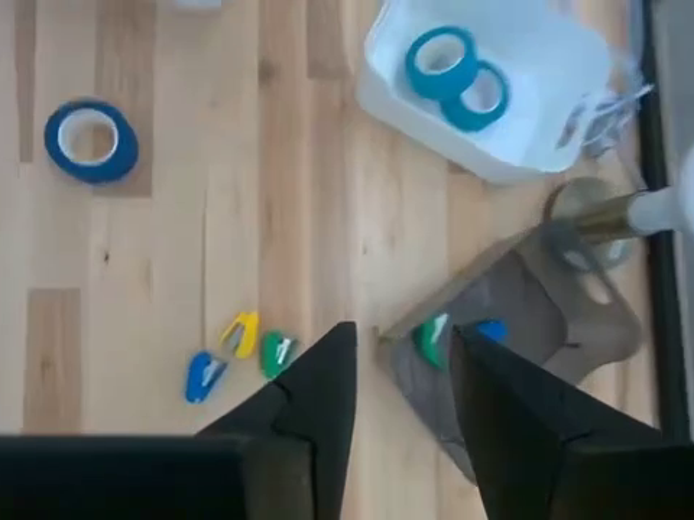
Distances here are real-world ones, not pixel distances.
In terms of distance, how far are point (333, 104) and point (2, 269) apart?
0.30 metres

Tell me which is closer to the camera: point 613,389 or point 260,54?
point 260,54

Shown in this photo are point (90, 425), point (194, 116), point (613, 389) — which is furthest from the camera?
point (613, 389)

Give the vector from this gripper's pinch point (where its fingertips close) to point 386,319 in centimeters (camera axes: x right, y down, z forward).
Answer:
(2.2, 3.6, 31.7)

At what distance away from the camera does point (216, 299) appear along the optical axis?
39.9cm

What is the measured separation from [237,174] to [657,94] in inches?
17.58

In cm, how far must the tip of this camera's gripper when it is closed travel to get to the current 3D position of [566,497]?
5.4

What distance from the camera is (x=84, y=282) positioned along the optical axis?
0.38 m

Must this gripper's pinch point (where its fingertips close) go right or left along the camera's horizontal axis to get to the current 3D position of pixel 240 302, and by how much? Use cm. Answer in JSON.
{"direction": "left", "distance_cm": 10.4}

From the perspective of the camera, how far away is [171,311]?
1.283 ft

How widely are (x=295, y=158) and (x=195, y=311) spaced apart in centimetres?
15.9

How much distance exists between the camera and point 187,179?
0.40 metres

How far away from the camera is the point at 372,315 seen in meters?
0.42

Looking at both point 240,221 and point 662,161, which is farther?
point 662,161

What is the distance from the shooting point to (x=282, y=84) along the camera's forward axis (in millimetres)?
428

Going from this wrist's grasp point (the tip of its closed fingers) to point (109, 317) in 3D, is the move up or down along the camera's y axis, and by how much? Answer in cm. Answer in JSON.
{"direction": "down", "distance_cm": 2.7}

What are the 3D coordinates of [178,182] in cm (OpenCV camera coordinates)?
(-14.3, -6.6, 40.2)

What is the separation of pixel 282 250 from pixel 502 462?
35.0cm

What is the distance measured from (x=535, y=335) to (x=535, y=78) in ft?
0.85

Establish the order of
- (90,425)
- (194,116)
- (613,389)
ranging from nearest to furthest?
(90,425) → (194,116) → (613,389)

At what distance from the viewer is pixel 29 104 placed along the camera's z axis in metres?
0.39

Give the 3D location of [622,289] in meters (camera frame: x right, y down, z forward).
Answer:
(0.287, 0.031, 0.477)

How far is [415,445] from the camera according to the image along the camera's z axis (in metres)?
0.42

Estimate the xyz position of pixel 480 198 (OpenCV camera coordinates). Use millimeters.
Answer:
(131, -60, 456)

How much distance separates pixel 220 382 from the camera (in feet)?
1.29

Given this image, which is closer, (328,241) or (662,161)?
(328,241)

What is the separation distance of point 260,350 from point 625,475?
373mm
